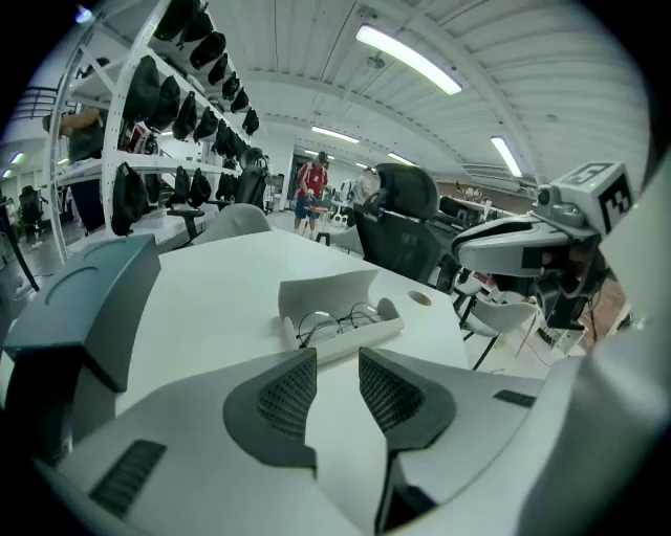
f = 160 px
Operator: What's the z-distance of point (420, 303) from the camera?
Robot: Approximately 33.3 cm
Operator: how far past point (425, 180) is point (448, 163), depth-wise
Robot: Approximately 296.5 cm
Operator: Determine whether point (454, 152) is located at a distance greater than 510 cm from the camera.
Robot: No
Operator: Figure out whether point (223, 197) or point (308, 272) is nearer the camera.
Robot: Point (308, 272)
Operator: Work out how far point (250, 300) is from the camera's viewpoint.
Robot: Approximately 21.9 cm
